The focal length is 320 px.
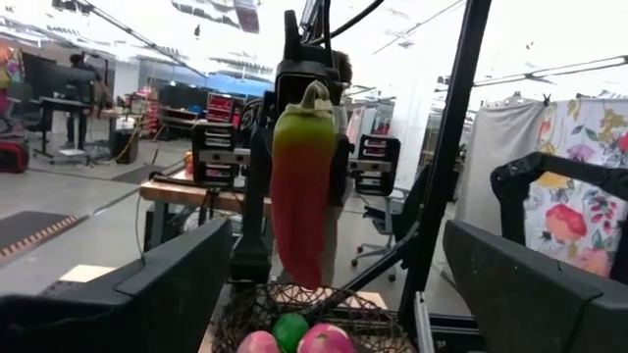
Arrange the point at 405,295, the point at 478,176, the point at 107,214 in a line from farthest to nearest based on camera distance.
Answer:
the point at 107,214, the point at 478,176, the point at 405,295

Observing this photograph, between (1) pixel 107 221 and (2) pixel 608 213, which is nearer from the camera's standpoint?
(2) pixel 608 213

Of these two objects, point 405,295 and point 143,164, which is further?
point 143,164

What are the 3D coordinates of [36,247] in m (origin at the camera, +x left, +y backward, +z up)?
(2.192, -2.465, -0.539)

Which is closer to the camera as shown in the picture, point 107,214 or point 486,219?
point 486,219

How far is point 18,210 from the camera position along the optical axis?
3.06 meters

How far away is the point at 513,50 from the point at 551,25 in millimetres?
528

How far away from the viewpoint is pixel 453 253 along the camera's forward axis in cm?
10.0

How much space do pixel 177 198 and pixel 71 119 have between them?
482.5 centimetres

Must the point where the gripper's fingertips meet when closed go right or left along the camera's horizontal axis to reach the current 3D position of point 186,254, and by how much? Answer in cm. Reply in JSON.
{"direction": "left", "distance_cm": 4.1}

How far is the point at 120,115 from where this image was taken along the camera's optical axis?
5.22 meters

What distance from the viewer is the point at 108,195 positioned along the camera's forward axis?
387.9 centimetres

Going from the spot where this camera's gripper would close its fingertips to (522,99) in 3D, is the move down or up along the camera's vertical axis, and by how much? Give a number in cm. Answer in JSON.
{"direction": "up", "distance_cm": 68.2}

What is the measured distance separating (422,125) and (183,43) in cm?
410.3

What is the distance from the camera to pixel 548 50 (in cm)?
356.4

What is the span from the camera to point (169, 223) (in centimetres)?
188.1

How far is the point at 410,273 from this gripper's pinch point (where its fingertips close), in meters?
0.61

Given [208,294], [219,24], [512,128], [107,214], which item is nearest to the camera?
[208,294]

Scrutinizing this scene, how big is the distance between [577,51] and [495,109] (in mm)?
1449

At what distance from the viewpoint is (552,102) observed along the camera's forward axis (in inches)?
92.41

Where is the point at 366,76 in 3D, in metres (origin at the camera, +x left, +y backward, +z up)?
(-0.810, -5.092, 1.639)

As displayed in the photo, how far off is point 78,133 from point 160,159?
1257mm

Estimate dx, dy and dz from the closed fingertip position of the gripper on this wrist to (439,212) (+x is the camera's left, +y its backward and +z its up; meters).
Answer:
(-0.239, -0.531, -0.048)

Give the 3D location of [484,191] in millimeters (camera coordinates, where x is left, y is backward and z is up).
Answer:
(-1498, -2814, -113)

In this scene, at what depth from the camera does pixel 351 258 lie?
3.19 meters

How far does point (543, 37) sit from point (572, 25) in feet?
1.06

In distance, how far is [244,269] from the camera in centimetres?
61.7
